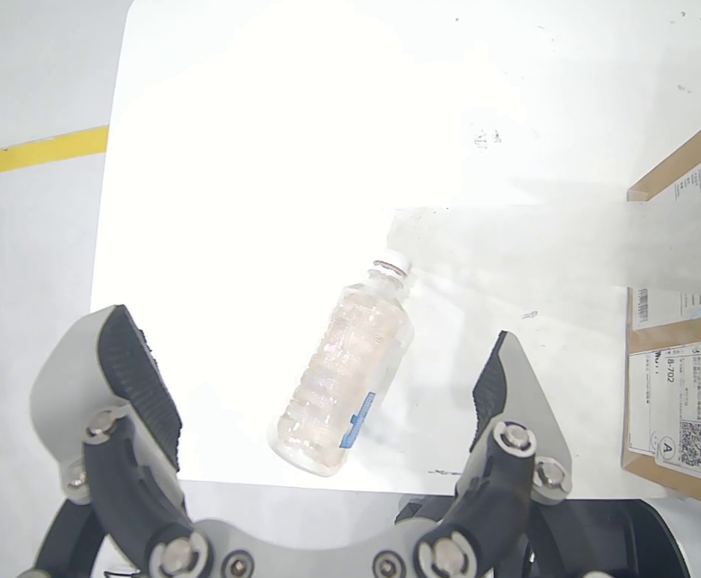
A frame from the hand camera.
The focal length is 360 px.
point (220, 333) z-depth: 33.4 cm.
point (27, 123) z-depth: 119.9 cm.
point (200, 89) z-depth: 39.3 cm.
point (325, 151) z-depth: 36.2 cm.
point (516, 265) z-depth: 32.3 cm.
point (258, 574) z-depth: 5.3 cm.
